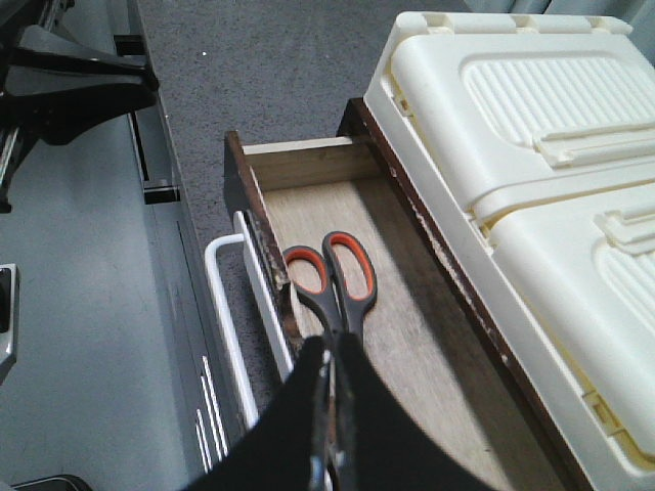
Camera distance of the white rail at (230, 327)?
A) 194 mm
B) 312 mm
B)
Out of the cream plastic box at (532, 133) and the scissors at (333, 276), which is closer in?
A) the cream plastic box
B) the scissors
A)
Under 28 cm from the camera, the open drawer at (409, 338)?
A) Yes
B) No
B)
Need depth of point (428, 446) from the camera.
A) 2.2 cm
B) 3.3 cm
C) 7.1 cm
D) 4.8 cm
C)
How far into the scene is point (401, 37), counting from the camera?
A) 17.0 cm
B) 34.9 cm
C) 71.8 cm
B)
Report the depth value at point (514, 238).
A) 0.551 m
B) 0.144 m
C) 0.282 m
C)
